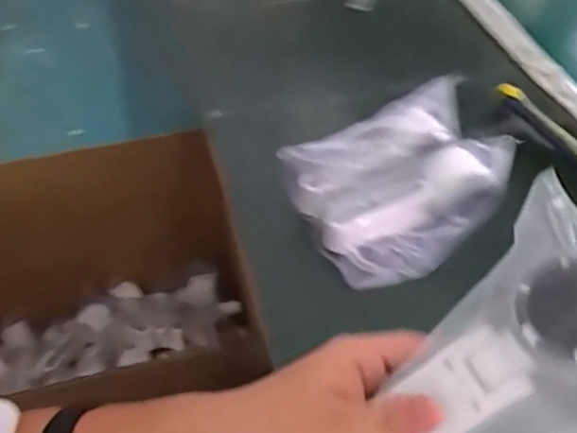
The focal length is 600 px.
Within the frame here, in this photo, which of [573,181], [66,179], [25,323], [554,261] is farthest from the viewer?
[25,323]

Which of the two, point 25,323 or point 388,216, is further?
point 25,323

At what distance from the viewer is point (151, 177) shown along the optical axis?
902mm

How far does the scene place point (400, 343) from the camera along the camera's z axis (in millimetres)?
333

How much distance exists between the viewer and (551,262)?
29.0cm

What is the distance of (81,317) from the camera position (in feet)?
3.384

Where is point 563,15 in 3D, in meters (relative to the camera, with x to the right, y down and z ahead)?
(0.974, -0.712, 2.125)

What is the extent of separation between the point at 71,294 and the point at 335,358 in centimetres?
80.7

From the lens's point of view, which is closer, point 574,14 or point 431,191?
point 431,191

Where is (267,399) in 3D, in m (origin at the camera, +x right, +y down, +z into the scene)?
(-0.012, 0.105, 0.343)

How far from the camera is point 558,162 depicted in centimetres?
61.9

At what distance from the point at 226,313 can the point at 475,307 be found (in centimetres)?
78.1

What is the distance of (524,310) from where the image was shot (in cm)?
28.8

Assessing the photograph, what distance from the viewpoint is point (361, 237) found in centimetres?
54.9

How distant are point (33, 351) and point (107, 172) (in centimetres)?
39.8

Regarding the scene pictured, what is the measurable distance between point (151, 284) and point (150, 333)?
133 millimetres

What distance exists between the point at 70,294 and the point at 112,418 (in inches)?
27.73

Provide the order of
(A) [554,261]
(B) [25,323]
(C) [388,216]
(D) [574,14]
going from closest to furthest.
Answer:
(A) [554,261], (C) [388,216], (B) [25,323], (D) [574,14]

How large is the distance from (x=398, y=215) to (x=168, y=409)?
0.925ft

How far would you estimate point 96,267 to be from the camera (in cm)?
99.3

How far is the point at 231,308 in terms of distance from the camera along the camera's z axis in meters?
1.057

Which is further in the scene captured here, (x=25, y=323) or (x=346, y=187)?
(x=25, y=323)

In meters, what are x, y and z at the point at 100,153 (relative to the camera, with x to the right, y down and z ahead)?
(-0.274, -0.092, 0.875)
